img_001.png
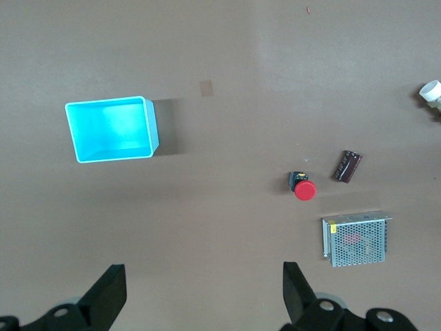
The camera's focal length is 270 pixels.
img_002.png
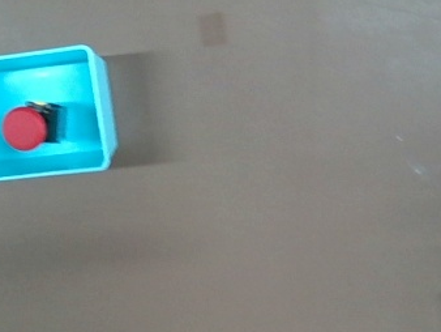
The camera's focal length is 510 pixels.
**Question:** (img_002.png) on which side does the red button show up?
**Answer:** left

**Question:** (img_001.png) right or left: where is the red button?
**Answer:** right

